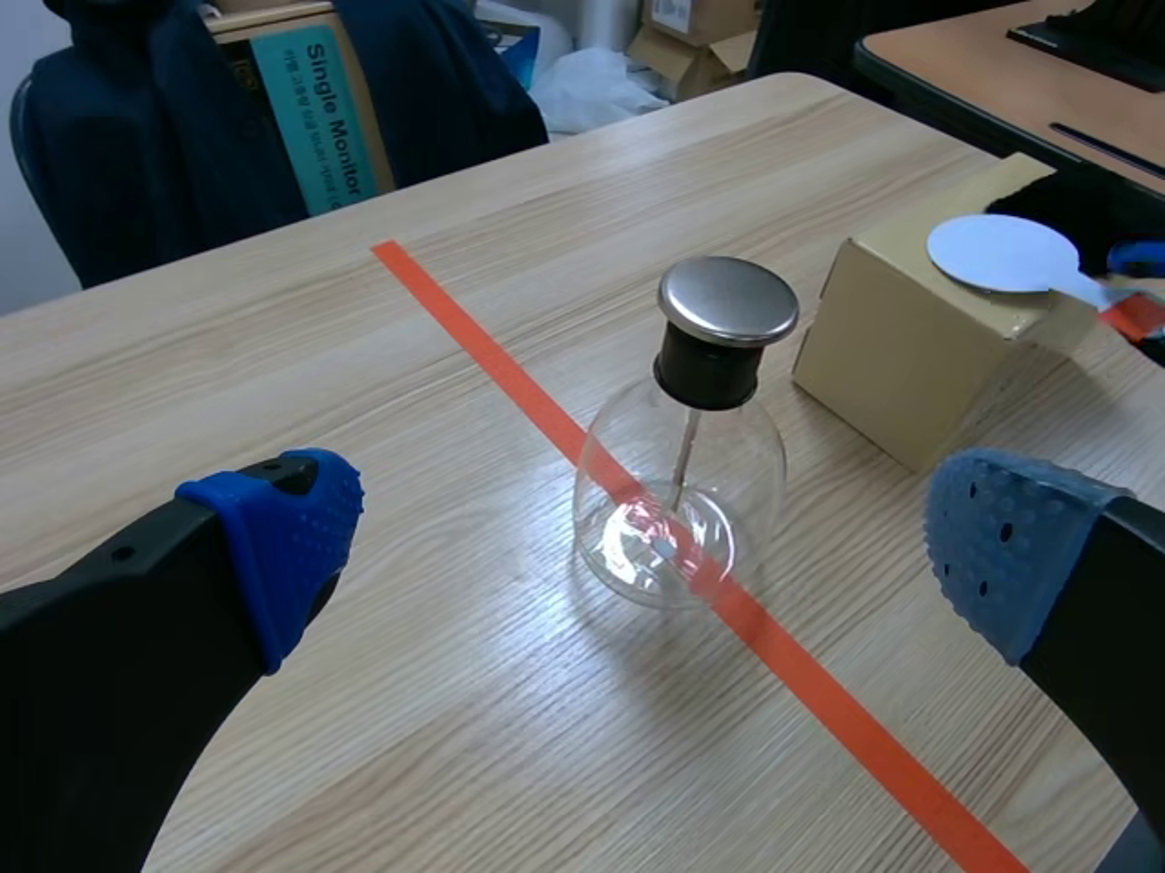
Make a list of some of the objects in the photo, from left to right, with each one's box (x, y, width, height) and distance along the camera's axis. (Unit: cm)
- dark blue jacket: [25, 0, 521, 287]; 51.3 cm
- brown cardboard box: [208, 0, 187, 215]; 53.5 cm
- orange tape strip: [373, 242, 654, 631]; 28.3 cm
- white plastic bag: [532, 47, 136, 86]; 214.6 cm
- brown cardboard box: [628, 27, 127, 75]; 213.4 cm
- brown cardboard box: [794, 156, 302, 315]; 36.4 cm
- white round paddle: [928, 215, 202, 96]; 35.1 cm

